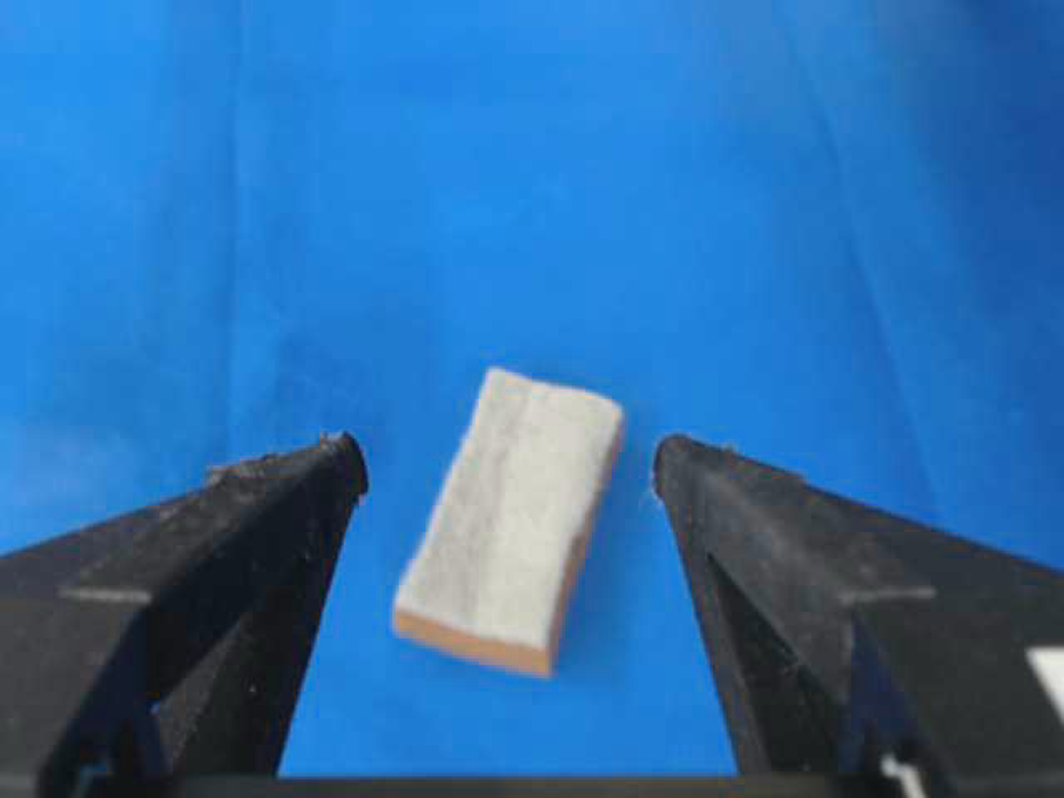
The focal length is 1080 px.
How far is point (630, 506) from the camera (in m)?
0.42
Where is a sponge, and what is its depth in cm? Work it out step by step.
Pixel: (512, 517)
Endpoints: (466, 659), (547, 383)
Size in pixels = √((547 - 466)² + (659 - 383)²) = 288 px
True size ≈ 11.1 cm
Distance from the camera = focal length · true size / size in pixels = 1080 · 11.1 / 288 = 41.6 cm
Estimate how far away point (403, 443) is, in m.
0.44
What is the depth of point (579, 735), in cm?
37.8
